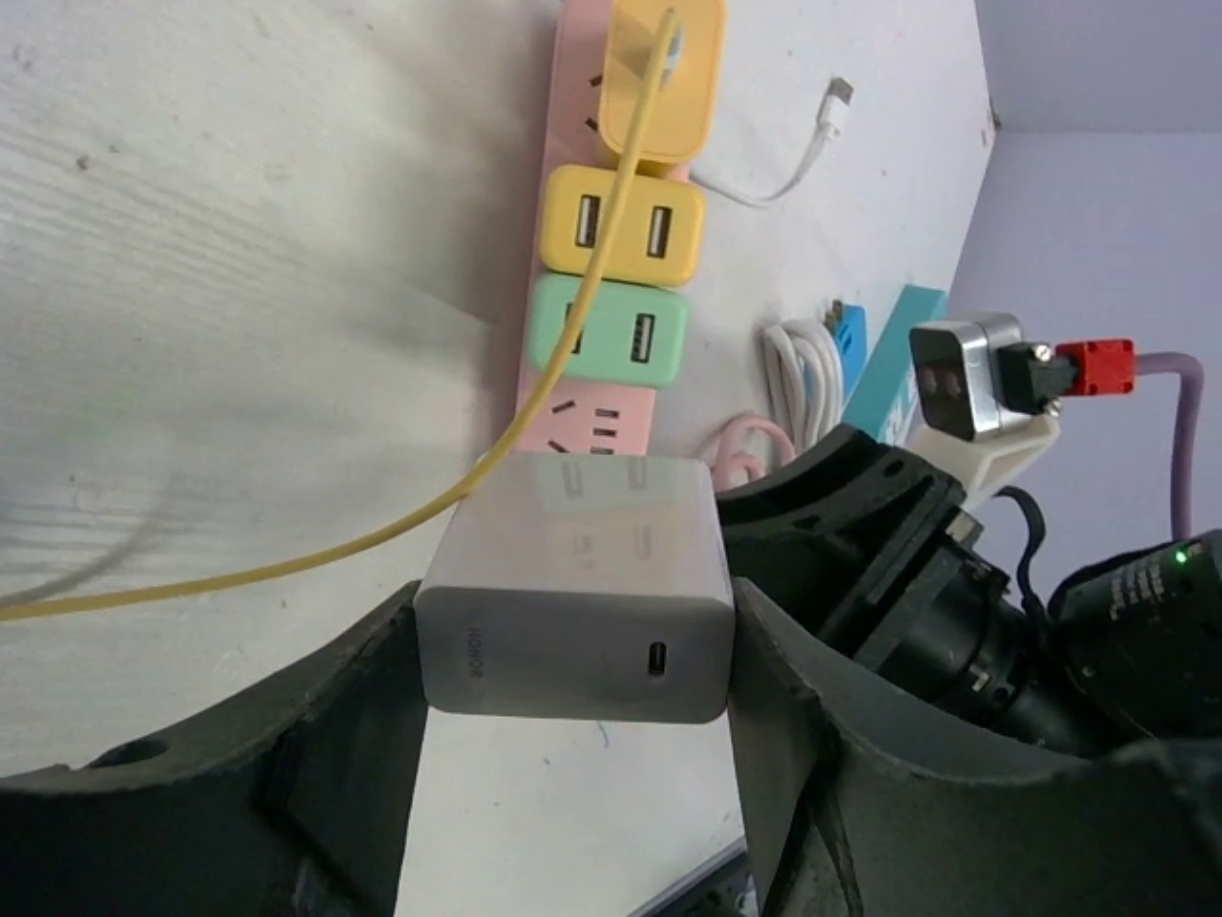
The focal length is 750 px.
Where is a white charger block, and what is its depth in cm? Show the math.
Position in the image: (575, 600)
Edge pixels: (425, 581), (730, 591)
Apparent size = sqrt((730 - 425)^2 + (591 - 581)^2) = 305 px
Physical size ≈ 5.1 cm
Distance from the camera = focal length * physical size / apparent size = 750 * 5.1 / 305 = 12.5 cm
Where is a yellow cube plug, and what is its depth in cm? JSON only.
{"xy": [655, 253], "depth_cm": 19.2}
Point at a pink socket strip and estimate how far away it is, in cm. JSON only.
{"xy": [604, 419], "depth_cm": 23.6}
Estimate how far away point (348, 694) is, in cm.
9.2
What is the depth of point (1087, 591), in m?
0.255
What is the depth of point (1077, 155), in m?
0.759
